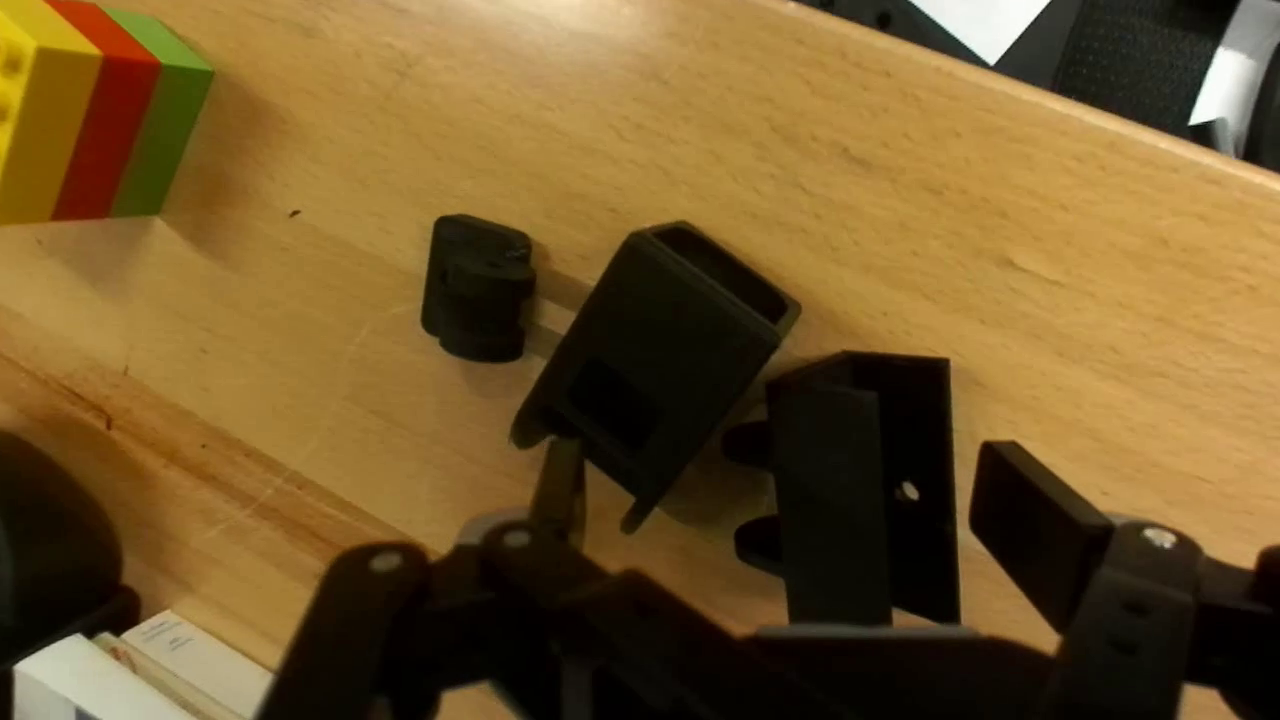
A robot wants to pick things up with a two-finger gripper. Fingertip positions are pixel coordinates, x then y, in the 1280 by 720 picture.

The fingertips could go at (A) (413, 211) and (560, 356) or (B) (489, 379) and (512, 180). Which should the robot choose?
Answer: B

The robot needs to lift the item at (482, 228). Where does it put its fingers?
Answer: [[467, 373], [527, 188]]

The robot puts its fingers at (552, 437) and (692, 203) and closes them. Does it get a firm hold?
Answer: Yes

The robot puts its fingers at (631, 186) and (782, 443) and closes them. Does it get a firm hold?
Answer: Yes

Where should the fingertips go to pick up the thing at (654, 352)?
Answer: [[568, 298], [755, 440]]

